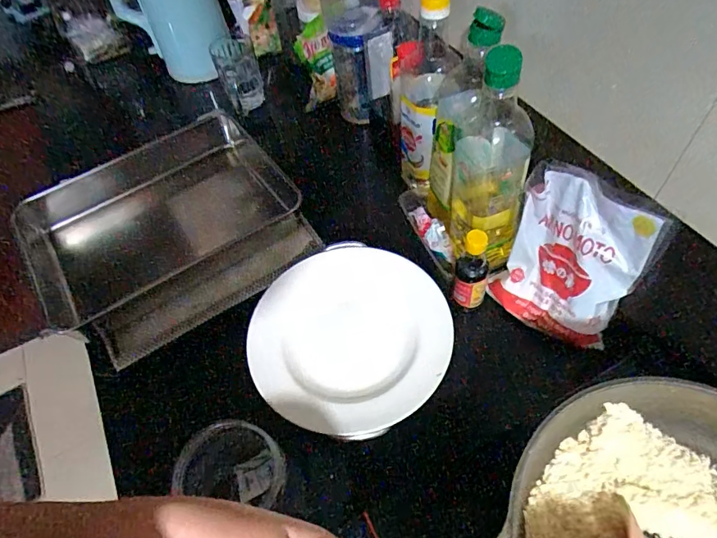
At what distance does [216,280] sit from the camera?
65.6 centimetres

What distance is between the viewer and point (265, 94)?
0.918m

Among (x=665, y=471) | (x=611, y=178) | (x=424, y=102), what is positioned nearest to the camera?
(x=665, y=471)

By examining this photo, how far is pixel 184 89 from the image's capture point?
1071 mm

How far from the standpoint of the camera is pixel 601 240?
19.17 inches

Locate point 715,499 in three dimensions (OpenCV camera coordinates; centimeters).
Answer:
(27.3, 17.6, 35.4)

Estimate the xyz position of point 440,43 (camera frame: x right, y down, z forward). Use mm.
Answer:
(101, -280, 575)

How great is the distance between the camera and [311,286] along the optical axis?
0.540 meters

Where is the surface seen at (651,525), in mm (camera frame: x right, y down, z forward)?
(222, 194, 351)

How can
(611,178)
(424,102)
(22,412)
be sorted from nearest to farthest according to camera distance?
(611,178), (424,102), (22,412)

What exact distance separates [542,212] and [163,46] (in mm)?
922

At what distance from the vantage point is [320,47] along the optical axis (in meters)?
0.810

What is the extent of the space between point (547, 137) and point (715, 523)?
364 mm

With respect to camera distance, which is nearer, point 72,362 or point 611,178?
point 611,178

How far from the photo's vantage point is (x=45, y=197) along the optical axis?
0.720 m

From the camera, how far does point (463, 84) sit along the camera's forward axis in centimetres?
54.1

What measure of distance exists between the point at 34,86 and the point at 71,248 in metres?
0.986

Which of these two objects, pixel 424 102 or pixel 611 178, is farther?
pixel 424 102

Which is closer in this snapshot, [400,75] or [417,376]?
[417,376]

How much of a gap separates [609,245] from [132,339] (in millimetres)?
592

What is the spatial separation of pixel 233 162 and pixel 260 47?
368mm

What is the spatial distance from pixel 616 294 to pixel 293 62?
2.301ft

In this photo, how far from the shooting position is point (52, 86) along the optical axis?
4.512ft
